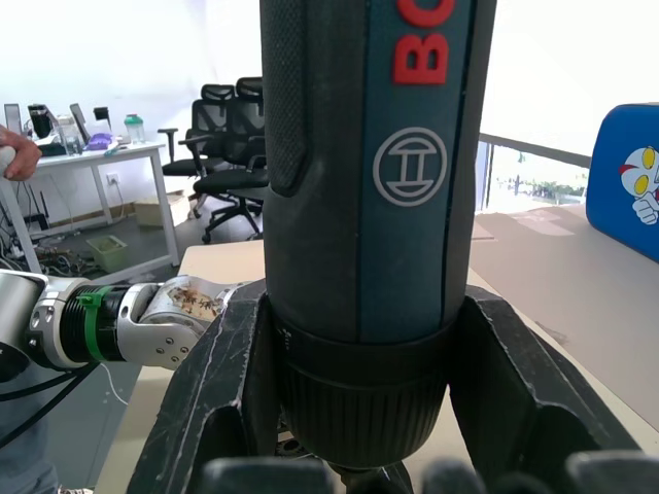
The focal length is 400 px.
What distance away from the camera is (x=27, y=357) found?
11.91 inches

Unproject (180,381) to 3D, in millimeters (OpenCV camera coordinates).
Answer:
(-23, 21, 61)

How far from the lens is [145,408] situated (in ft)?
1.046

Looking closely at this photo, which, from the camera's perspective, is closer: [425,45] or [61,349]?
[425,45]

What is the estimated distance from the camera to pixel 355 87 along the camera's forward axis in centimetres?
5.6

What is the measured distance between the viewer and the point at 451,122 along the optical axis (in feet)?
0.197

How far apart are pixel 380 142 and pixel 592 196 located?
0.696 m

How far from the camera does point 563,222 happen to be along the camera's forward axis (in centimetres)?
66.0

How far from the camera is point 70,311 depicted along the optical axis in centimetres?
30.0

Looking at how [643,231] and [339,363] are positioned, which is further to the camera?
[643,231]

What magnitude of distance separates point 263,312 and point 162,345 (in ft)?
0.757

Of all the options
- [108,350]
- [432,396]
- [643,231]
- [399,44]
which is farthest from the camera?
[643,231]

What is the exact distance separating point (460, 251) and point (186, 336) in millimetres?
242

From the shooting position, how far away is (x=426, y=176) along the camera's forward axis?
61 millimetres

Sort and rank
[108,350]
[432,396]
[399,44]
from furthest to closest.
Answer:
[108,350] > [432,396] > [399,44]

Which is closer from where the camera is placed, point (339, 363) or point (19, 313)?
point (339, 363)

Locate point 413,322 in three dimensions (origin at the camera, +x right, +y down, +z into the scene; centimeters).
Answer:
(1.3, 1.3, 6.7)

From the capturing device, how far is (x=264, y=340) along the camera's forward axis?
0.072 meters

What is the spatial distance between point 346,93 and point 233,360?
1.67 inches

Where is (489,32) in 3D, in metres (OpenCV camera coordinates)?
(0.024, -0.032, 0.061)

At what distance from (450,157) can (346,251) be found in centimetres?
2.1

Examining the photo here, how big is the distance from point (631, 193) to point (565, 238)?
0.099m

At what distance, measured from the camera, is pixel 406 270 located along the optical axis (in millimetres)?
64
